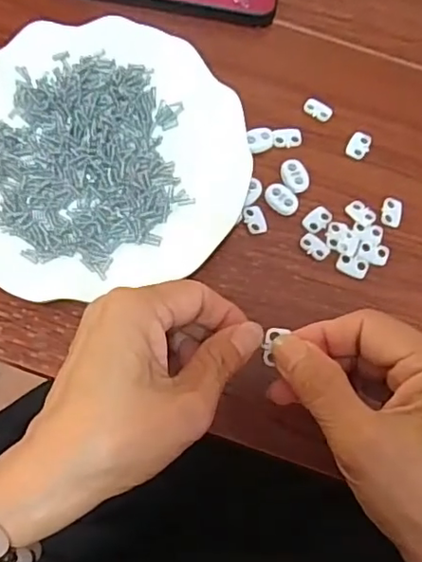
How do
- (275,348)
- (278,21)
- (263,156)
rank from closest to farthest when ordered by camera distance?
(275,348) → (263,156) → (278,21)

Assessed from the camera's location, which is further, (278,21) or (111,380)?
(278,21)

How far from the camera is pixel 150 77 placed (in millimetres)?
384

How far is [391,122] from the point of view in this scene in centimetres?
41.0

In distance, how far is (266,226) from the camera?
36.8 cm

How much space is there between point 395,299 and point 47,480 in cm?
24.1

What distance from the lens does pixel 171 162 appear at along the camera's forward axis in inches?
14.73

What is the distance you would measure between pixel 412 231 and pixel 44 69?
0.255 metres

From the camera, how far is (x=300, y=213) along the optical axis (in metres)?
0.375

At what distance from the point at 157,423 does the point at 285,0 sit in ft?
1.133

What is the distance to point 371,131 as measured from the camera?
1.321ft

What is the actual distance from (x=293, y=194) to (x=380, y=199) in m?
0.057

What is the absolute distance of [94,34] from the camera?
385 millimetres

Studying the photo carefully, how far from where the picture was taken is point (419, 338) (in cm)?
25.0

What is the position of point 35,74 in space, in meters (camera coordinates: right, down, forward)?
(-0.112, -0.130, 0.376)

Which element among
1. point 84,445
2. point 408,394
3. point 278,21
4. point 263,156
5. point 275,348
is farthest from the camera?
point 278,21

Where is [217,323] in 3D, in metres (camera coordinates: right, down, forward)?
(0.003, 0.021, 0.274)

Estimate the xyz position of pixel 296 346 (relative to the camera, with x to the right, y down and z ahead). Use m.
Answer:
(0.039, 0.031, 0.267)

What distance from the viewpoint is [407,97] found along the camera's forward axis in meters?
0.419

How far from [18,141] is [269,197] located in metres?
0.160

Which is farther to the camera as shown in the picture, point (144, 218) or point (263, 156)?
point (263, 156)

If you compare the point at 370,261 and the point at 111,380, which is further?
the point at 370,261

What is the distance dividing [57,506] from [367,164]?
0.293 meters
